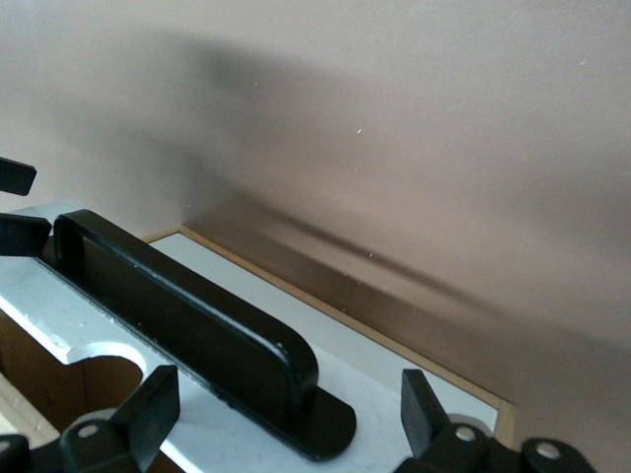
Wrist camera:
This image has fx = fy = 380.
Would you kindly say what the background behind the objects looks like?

It is a plain, smooth greyish-beige surface with blurry shadows on it.

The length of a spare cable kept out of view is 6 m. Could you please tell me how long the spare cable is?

The spare cable is 6 m long.

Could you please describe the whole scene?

A black handle is fixed to a pale board with a rounded cutout, and a strip of light wood runs along the board's far edge. Black gripper parts reach in from the left and bottom edges of the view. Behind them is a plain, greyish-beige surface with soft shadows across it.

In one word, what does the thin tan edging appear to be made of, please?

Wood

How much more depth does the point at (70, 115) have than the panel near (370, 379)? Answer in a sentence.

With the panel near (370, 379) set to zero depth, the point at (70, 115) sits at 23.1 centimetres.

